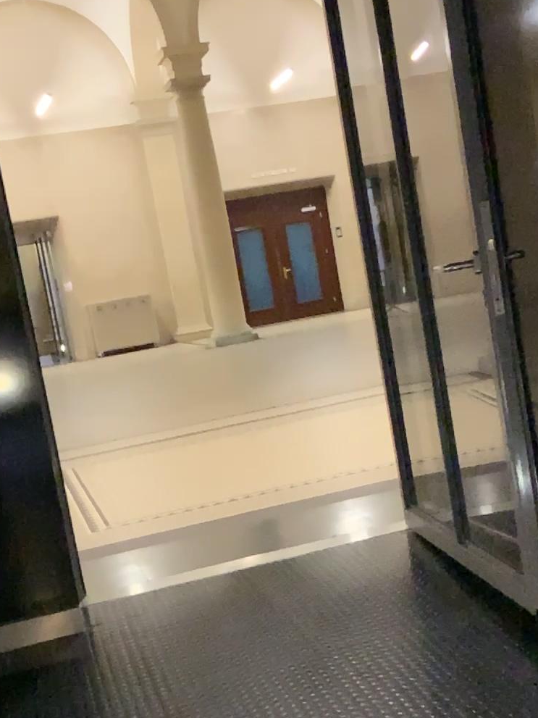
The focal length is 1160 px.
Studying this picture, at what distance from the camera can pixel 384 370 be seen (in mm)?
4649

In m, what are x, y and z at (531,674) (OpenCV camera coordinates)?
(0.72, 0.87, 3.14)

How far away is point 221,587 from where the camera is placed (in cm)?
428

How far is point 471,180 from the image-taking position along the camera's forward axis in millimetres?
3273

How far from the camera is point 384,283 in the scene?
4468 millimetres

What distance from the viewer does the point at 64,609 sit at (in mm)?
3978

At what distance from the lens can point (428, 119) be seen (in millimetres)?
4233

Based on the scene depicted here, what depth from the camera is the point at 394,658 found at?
11.1 ft

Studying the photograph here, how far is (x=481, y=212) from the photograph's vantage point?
3.26 m

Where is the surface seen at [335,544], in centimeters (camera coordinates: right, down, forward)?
(27, 75, 465)

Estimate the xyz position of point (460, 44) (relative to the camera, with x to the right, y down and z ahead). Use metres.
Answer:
(0.53, -0.86, 3.19)

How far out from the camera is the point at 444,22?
126 inches
